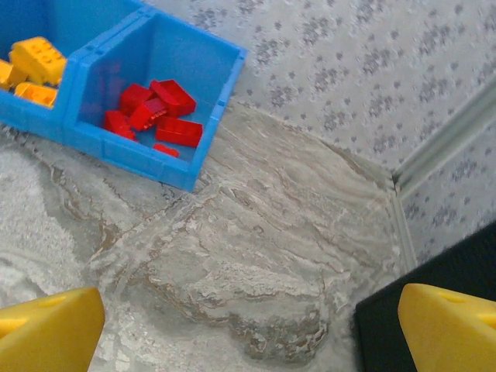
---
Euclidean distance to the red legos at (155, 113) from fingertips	34.9 centimeters
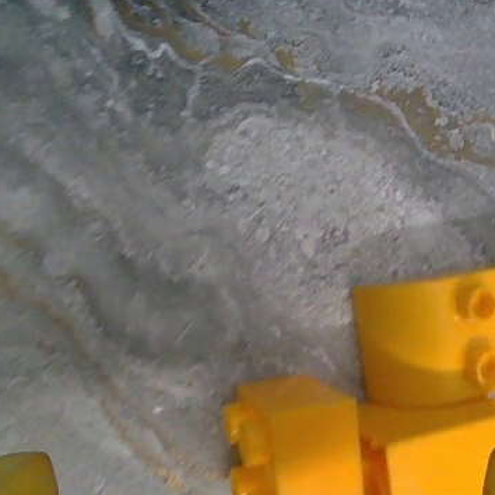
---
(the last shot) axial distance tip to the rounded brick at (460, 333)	4.9 centimeters
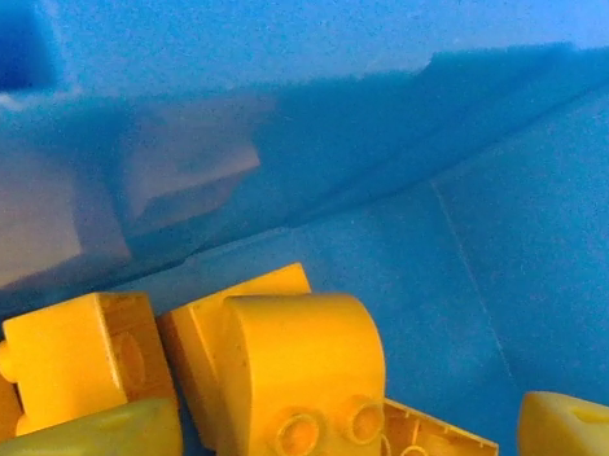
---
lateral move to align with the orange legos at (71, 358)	left 5.4 centimeters
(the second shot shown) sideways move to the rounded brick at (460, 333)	right 4.8 centimeters
